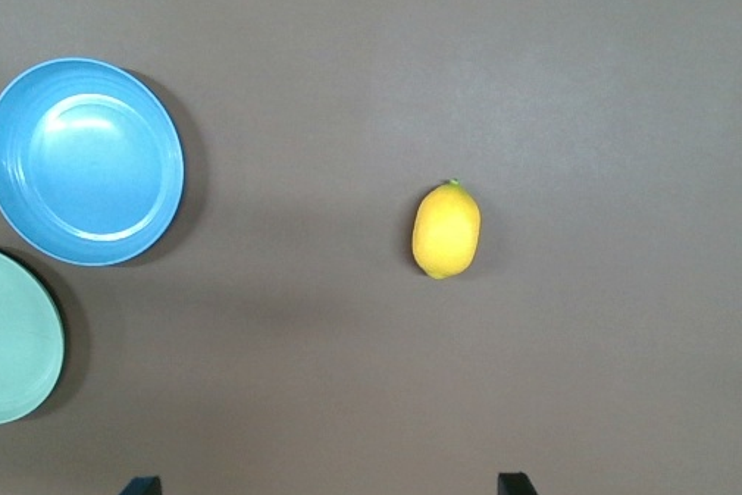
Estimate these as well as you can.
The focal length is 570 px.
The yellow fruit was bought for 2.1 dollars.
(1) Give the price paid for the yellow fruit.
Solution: 2.1 dollars
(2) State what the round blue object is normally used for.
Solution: Serving food
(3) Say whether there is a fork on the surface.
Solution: No, there is no fork on the surface.
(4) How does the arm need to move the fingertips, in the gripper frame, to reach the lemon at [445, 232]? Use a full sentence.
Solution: The end effector reaches the lemon at [445, 232] with its fingertips after moving 3.2 in to the right, 2.3 in up and 13.8 in forward.
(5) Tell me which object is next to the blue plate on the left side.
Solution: A pale green plate is next to the blue plate.
